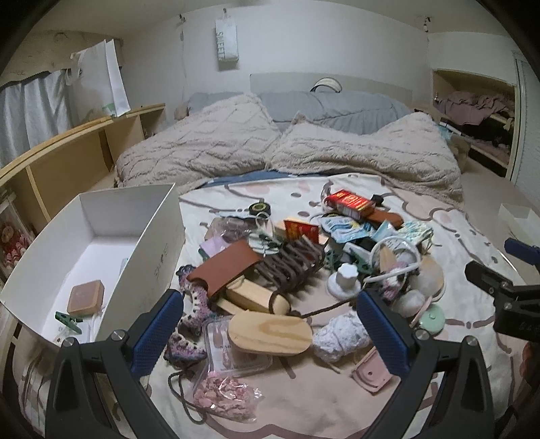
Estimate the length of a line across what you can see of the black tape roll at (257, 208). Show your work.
Actual size ≈ 4.8 cm
Edges: (248, 209), (270, 209)
Size in pixels = 270 - 248 = 22 px
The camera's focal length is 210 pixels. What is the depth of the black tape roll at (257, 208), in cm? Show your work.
Distance from the camera = focal length × actual size / size in pixels = 210 × 4.8 / 22 = 45.8 cm
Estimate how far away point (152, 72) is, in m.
0.866
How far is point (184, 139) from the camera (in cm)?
62.3
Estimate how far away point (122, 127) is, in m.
0.769
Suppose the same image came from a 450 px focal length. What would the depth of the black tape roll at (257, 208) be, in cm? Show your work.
Distance from the camera = focal length × actual size / size in pixels = 450 × 4.8 / 22 = 98.2 cm
